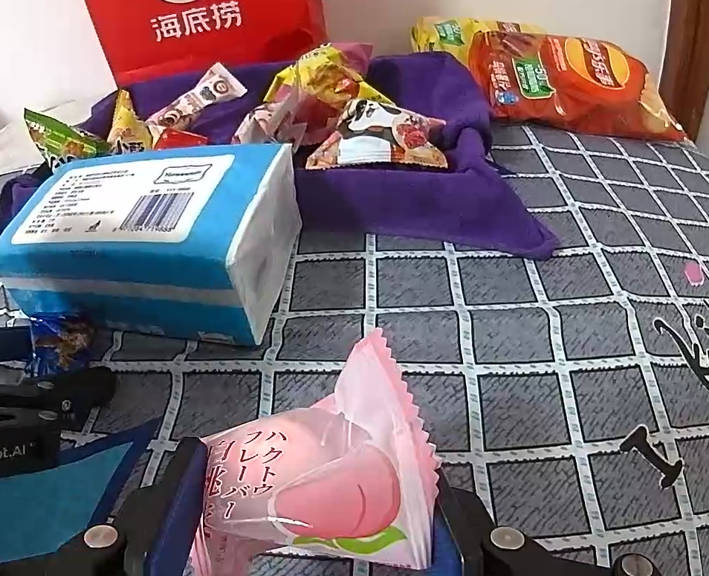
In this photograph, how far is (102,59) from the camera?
496mm

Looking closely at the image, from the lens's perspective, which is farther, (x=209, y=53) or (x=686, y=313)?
(x=209, y=53)

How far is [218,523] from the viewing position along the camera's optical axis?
3.65 inches

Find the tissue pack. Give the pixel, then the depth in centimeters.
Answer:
(154, 228), 17.7 centimeters

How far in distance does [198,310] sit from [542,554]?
16.2cm

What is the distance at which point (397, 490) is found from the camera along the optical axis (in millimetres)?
91

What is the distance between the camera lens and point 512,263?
0.764 feet

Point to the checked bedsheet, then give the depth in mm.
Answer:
(554,347), 191 mm

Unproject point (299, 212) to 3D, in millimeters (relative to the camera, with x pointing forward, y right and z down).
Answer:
(248, -29, -41)

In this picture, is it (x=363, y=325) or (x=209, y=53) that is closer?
(x=363, y=325)

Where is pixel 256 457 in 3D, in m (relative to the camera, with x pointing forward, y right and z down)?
(0.102, -0.023, 0.040)

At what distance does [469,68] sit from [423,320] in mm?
278

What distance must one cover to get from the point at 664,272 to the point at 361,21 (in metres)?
0.436

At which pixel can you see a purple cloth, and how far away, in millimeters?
(413,198), 235 millimeters

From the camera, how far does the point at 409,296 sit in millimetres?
222

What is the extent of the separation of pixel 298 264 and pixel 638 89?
335 millimetres

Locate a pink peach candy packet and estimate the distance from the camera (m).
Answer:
(333, 481), 0.093 m

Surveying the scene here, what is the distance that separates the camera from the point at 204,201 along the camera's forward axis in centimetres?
18.6

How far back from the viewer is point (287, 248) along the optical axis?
0.232 m

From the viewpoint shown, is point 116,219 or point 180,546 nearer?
point 180,546

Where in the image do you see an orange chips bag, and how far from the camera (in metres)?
(570, 79), 0.327 metres

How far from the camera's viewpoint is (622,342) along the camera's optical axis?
7.45 inches
